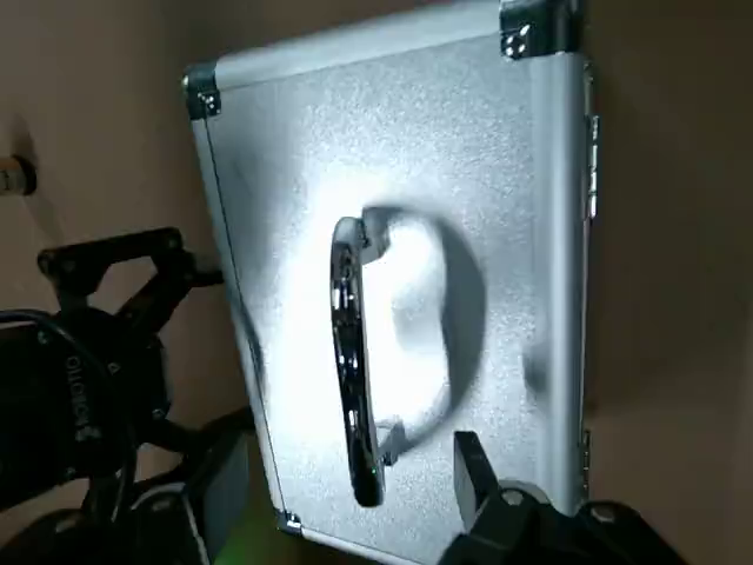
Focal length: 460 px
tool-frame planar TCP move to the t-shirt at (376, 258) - Not in the image
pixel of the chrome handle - (351, 366)
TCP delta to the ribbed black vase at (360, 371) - Not found
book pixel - Not visible
